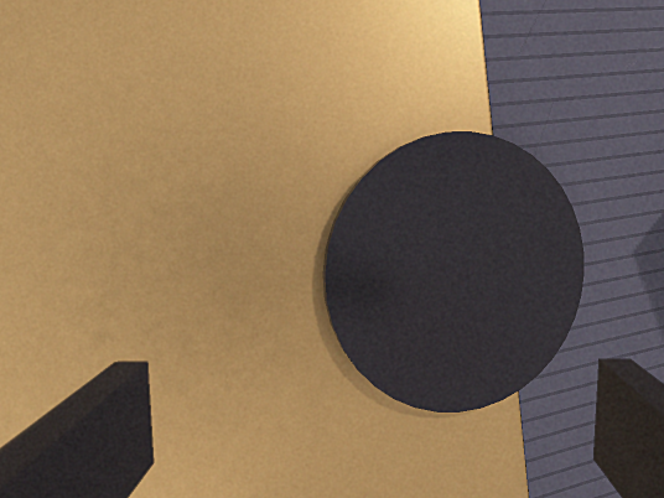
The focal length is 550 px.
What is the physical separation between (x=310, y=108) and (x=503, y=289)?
0.094 metres

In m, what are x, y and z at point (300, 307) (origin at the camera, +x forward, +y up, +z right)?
(0.189, -0.020, -0.010)

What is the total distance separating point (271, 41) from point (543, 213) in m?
0.113

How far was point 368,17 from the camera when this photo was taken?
0.186 metres

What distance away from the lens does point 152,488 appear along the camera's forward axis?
18.4 centimetres

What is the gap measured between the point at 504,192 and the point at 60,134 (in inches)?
5.69

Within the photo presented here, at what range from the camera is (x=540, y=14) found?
19.8 cm

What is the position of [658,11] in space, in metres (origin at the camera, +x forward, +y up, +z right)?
(0.208, 0.095, 0.130)

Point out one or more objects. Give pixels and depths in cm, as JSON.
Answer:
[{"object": "coaster", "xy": [454, 271], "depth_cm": 19.4}]

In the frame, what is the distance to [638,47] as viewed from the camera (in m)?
0.207

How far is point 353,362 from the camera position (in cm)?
18.9

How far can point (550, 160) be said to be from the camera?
0.666 ft

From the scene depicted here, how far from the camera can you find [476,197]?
0.635 ft

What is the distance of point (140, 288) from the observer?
0.585ft
